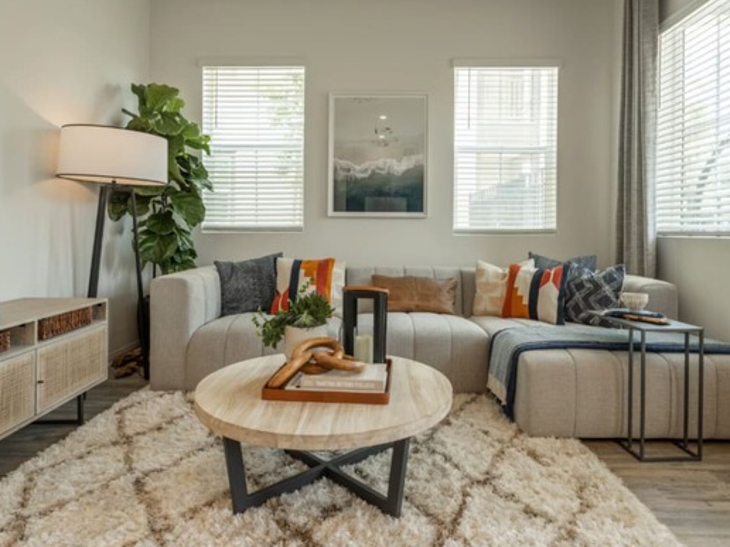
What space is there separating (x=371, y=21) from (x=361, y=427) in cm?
345

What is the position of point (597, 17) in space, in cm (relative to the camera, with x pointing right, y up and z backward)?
(183, 201, -374)

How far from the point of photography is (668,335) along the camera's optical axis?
2.39 m

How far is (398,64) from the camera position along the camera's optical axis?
12.4ft

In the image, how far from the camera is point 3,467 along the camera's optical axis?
1.91 m

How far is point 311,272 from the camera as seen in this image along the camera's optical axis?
126 inches

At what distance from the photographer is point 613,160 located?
147 inches

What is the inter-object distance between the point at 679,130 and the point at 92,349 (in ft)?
11.9

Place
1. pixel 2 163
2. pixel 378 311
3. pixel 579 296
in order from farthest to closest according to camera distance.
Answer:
pixel 579 296 > pixel 2 163 > pixel 378 311

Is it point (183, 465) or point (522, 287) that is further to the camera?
point (522, 287)

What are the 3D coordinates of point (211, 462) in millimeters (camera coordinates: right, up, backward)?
(-604, -747, -1868)

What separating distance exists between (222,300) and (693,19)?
3427mm

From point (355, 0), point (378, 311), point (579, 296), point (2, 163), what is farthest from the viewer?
point (355, 0)

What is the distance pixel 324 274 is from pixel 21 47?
2.05 metres

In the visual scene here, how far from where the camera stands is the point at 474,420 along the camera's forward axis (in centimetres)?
234

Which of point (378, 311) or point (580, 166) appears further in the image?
point (580, 166)

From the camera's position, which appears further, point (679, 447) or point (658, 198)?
point (658, 198)

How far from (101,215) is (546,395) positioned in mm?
2671

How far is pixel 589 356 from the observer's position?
7.19ft

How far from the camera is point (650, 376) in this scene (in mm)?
2155

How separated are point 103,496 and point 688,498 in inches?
81.7

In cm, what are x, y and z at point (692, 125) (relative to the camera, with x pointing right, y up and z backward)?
(200, 90, -289)

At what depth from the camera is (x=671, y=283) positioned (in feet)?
9.90
